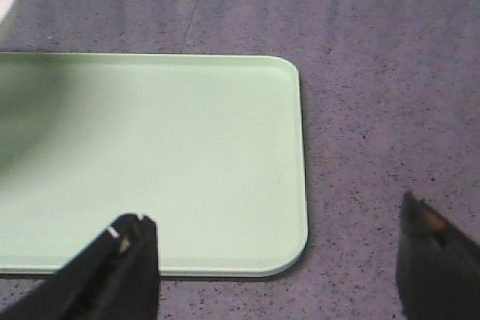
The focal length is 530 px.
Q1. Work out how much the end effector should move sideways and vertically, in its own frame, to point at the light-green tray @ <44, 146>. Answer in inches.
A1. left: 7.5 inches, down: 4.9 inches

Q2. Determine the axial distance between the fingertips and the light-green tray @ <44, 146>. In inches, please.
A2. about 12.4 inches

